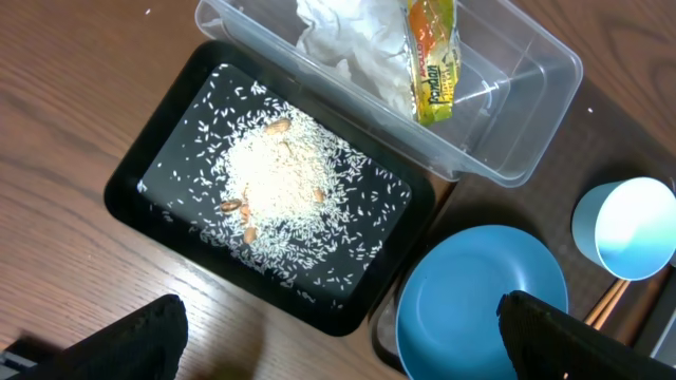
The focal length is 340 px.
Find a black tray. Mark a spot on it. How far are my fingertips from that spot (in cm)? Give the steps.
Where the fingertips would meet: pixel (337, 312), depth ~ 9.5 cm
Black tray: pixel (334, 320), depth ~ 37.6 cm
Ahead = object depth - fingertip depth = 37.6 - 9.5 = 28.1 cm
Right of the fingertips ~ -0.6 cm
Down from the fingertips ~ 10.9 cm
Distance = sqrt(ahead**2 + right**2 + down**2) = sqrt(28.1**2 + (-0.6)**2 + 10.9**2) = 30.1 cm
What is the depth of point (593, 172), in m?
0.429
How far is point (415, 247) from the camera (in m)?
0.392
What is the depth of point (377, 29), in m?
0.328
